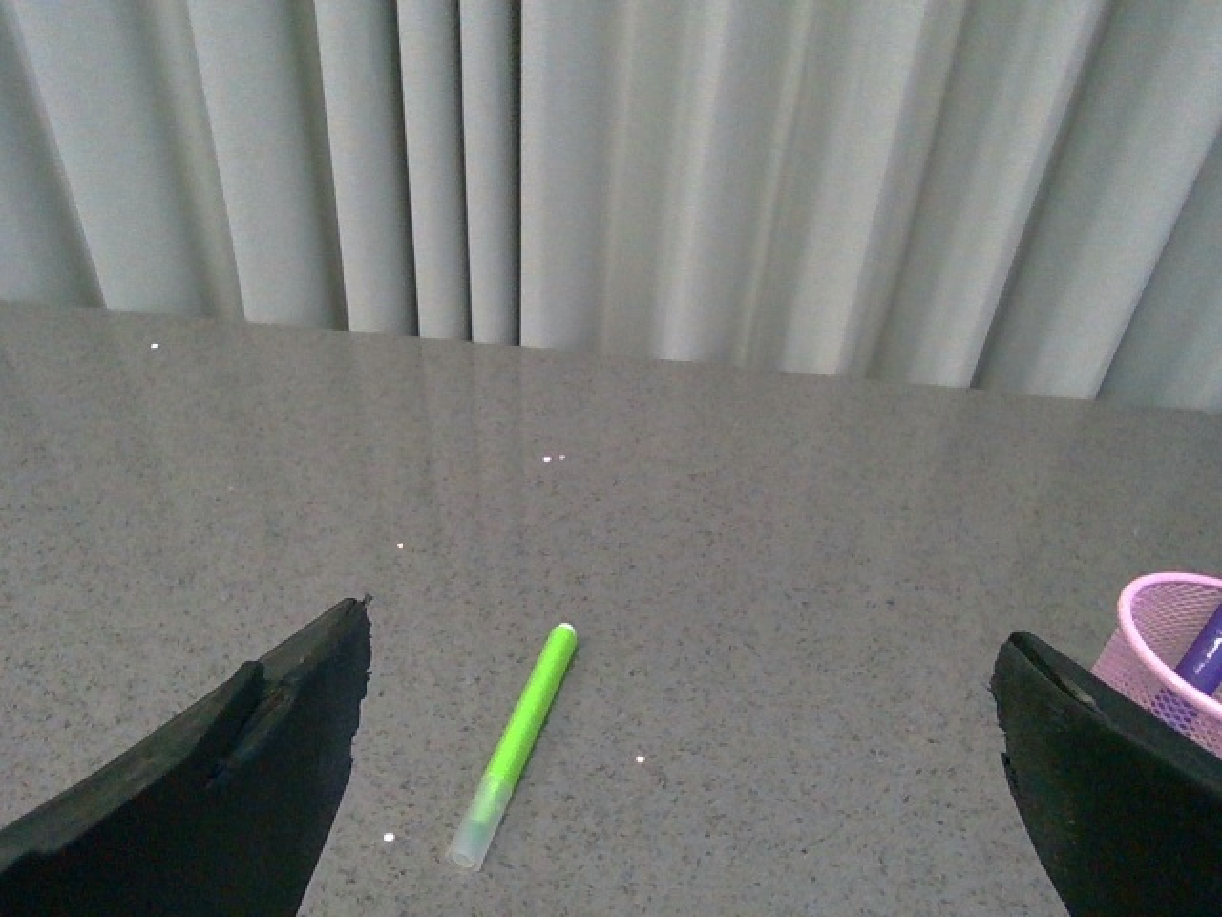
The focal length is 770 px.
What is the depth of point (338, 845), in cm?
31.1
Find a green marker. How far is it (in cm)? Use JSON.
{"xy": [518, 742], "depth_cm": 34.7}
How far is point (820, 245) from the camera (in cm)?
65.7
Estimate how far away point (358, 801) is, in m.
0.328
